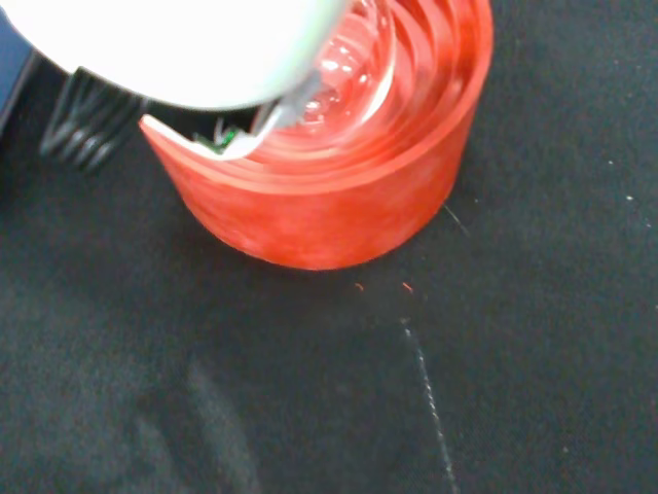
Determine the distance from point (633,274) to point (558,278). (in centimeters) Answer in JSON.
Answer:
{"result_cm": 2}
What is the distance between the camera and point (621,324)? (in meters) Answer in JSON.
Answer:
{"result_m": 0.17}
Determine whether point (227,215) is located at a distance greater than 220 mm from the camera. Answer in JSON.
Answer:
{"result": false}
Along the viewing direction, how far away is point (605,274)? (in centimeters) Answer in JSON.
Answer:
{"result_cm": 18}
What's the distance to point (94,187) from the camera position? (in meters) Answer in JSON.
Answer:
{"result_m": 0.20}
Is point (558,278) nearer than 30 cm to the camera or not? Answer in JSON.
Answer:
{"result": true}
